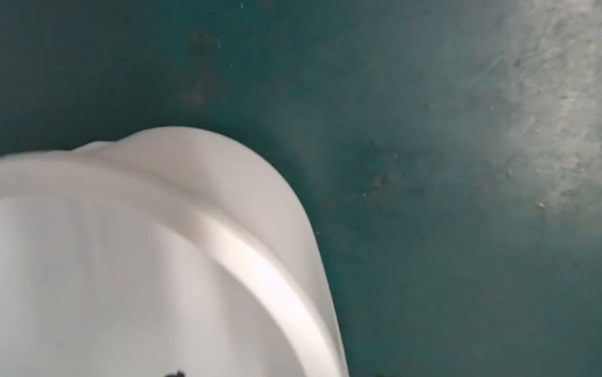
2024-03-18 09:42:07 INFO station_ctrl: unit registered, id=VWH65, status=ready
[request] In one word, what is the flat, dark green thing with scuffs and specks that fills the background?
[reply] Surface
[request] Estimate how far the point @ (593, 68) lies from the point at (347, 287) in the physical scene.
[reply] around 9.1 cm
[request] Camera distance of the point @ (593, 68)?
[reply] around 11.0 cm
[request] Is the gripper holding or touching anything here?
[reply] No gripper fingers can be clearly made out, so I can't tell whether it is holding or touching anything.
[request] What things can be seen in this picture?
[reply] A smooth white rounded object, a scuffed dark green surface
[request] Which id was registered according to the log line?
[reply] The registered id is VWH65.
